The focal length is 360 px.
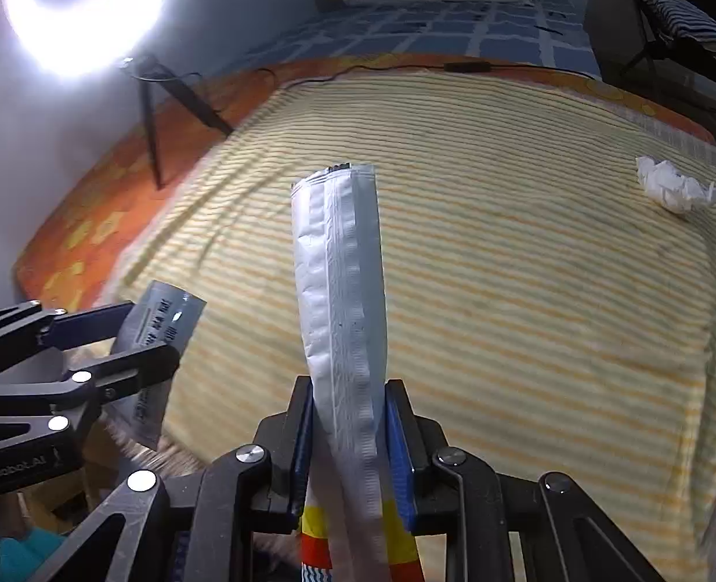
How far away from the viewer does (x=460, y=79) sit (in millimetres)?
373

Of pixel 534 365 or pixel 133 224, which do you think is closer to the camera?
pixel 534 365

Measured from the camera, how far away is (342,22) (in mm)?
881

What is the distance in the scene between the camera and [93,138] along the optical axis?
0.633 meters

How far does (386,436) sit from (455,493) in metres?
0.035

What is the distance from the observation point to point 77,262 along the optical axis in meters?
0.395

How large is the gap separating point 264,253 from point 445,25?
0.808m

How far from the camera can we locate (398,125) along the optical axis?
346 mm

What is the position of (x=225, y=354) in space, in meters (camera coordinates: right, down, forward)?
(-0.093, 0.044, 0.236)

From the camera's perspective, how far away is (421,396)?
0.192m

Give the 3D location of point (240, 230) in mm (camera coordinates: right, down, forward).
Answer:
(-105, -54, 306)

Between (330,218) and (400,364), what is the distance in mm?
102

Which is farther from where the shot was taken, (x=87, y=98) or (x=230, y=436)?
(x=87, y=98)

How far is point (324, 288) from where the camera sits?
5.07 inches

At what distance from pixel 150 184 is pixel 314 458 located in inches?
19.78

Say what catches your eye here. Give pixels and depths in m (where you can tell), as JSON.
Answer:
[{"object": "long white wrapper", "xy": [342, 268], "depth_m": 0.131}, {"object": "crumpled white tissue", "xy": [673, 187]}, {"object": "packet", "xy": [165, 314], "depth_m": 0.161}]

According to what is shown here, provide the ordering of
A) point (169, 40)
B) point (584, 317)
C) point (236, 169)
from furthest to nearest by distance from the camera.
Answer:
1. point (169, 40)
2. point (236, 169)
3. point (584, 317)

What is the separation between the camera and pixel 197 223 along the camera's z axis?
0.327 metres
